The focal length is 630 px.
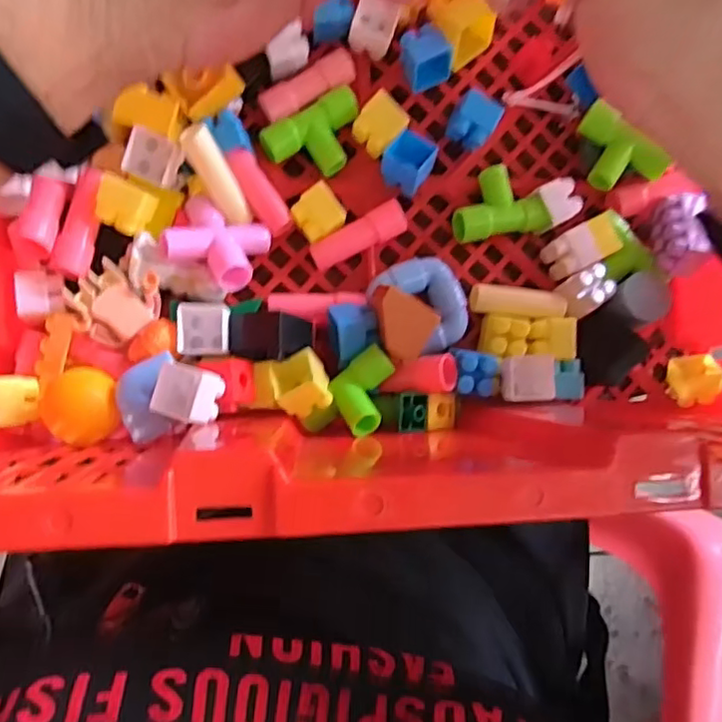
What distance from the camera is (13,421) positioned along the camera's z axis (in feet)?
1.016

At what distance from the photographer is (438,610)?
35.3 cm

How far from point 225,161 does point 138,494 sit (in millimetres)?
210

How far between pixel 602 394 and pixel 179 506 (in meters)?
0.281

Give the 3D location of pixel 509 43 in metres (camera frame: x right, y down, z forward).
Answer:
(0.088, -0.188, 0.400)

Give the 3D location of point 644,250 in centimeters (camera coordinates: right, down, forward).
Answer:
(16.7, -6.3, 38.3)

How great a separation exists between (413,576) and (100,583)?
17.0cm

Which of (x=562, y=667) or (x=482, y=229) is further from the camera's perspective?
(x=562, y=667)

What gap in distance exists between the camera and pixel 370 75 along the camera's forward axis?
390 millimetres

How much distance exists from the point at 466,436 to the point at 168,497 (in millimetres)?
188

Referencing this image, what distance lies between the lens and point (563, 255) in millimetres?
377

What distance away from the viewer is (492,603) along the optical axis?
391 millimetres

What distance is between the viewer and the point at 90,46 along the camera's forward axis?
18.8 centimetres

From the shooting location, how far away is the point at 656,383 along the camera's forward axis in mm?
395

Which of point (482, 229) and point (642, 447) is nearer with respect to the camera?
point (642, 447)

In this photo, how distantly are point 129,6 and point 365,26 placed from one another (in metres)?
0.235

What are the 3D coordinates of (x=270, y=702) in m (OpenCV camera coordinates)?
(-0.033, 0.124, 0.217)

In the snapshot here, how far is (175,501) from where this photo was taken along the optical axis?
0.203 meters

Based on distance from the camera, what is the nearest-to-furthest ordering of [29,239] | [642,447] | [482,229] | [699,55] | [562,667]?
[699,55] → [642,447] → [29,239] → [482,229] → [562,667]

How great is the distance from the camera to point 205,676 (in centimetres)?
21.3

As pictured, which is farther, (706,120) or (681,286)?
(681,286)

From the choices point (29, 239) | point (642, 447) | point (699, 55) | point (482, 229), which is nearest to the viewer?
point (699, 55)

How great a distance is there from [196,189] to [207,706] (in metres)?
0.267
